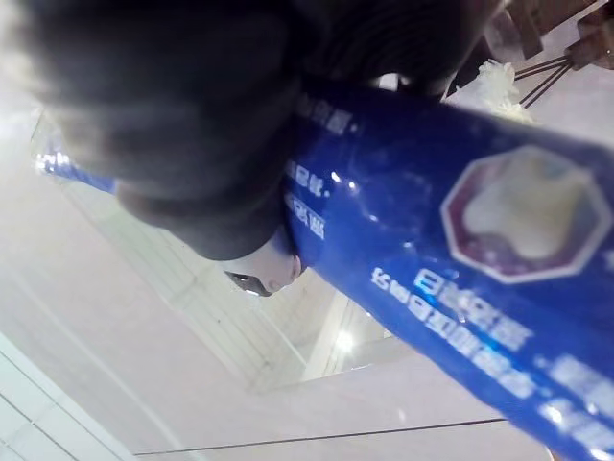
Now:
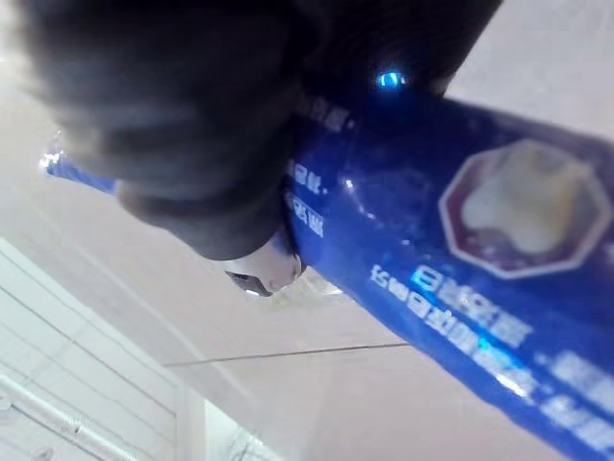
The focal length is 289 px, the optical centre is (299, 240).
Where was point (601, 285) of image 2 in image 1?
on the gripper
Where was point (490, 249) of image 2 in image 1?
moved
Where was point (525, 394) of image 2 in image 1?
on the gripper
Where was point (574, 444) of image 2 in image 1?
on the gripper
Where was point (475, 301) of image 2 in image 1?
moved
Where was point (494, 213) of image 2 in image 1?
moved
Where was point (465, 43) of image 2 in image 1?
on the gripper
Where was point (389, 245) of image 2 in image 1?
on the gripper
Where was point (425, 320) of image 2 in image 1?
on the gripper
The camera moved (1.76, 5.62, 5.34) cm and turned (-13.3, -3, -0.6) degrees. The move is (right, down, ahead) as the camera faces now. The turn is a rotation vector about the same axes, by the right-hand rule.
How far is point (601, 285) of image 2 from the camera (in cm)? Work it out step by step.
Match in image 1: it moves with the camera, so can't triangulate
Depth ≈ 4.2 cm
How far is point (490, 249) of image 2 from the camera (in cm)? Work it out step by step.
Match in image 1: it moved, so can't triangulate
Depth ≈ 5.1 cm
